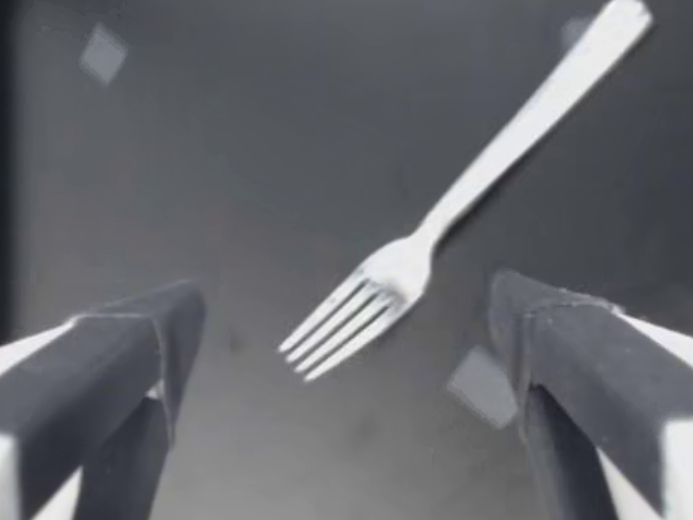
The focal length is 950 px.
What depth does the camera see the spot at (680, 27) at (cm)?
Around 32.5 centimeters.
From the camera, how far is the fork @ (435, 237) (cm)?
Close to 36.5 centimeters.
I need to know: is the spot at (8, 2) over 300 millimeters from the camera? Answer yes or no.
Yes.
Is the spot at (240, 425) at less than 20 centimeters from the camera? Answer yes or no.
No.
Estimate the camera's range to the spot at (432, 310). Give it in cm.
36.6 centimeters from the camera.
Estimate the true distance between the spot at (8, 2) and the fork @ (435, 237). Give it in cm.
Just about 24.8 centimeters.
